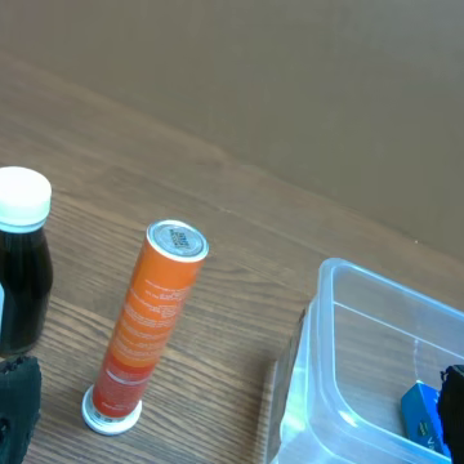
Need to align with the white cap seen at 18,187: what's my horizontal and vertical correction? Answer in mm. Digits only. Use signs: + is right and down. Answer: -108, -2
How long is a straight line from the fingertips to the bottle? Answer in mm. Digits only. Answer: 169
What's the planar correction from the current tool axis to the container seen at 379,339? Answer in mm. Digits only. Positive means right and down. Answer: 101, 128
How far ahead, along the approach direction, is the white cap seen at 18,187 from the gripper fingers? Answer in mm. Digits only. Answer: 123
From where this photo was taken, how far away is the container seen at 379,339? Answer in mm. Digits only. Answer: 299
